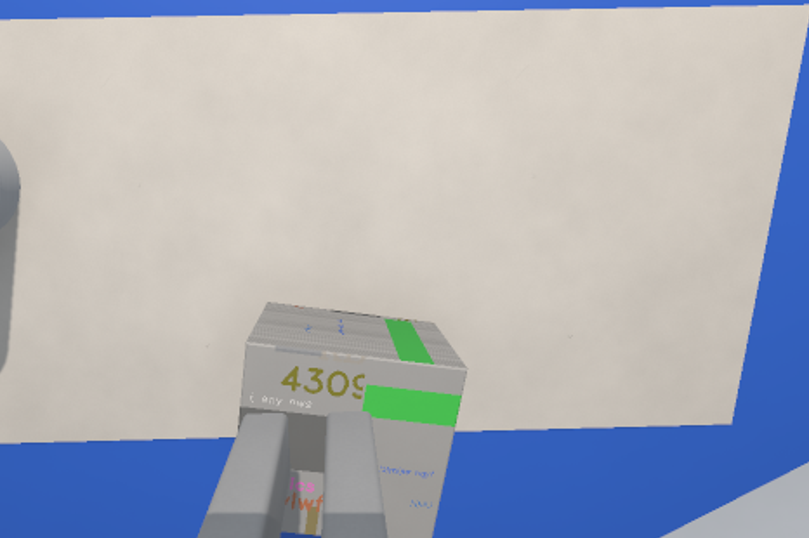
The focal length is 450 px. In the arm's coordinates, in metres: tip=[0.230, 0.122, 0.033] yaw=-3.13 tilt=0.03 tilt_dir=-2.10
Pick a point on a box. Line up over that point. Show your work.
Box: pixel (358, 375)
Going straight down, the gripper lands at: (316, 356)
Offset right in the image ≈ 0.018 m
Offset up in the image ≈ -0.009 m
Image right, in the arm's axes = (cos(yaw), sin(yaw)) = (cos(-3.13), sin(-3.13)) = (-1.000, -0.012)
Image up, in the arm's axes = (-sin(yaw), cos(yaw)) = (0.012, -1.000)
Move = offset right * image right + offset up * image up = 0.018 * (-1.000, -0.012) + (-0.009) * (0.012, -1.000) = (-0.018, 0.009) m
Goal = tip + move = (0.230, 0.122) + (-0.018, 0.009) = (0.212, 0.131) m
Distance to move = sqrt((-0.018)^2 + 0.009^2) = 0.02012 m
Lined up already (within 0.02 m)? 0.02012 >= 0.02, so no
